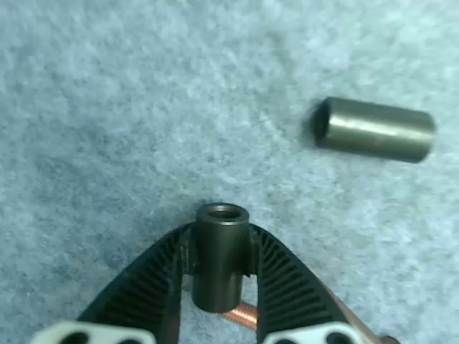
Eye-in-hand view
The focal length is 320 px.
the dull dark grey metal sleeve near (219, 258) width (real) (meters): 0.016
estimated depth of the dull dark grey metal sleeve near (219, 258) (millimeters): 107
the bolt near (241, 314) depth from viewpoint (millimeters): 140
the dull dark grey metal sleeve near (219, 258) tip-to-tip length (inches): 1.5
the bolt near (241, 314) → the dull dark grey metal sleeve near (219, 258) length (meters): 0.047
